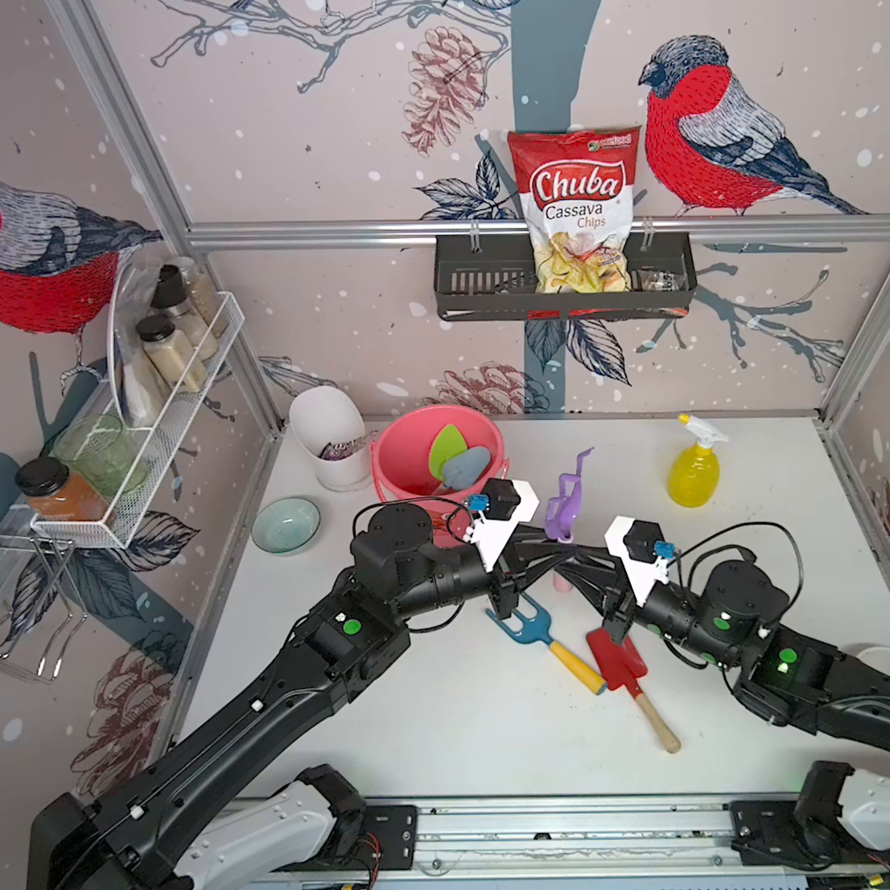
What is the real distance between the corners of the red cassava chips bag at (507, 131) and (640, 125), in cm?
18.3
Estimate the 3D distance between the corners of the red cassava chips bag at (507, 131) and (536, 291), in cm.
21.9
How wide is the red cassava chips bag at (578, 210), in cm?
15.8
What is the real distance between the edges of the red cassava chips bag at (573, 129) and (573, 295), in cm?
22.0
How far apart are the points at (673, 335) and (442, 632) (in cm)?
78.8
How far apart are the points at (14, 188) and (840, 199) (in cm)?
113.9
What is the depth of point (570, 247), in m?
0.864
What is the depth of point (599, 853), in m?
0.738
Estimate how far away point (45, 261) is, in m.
0.713
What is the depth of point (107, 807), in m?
0.408
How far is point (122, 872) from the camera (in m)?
0.381
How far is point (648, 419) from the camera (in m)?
1.264
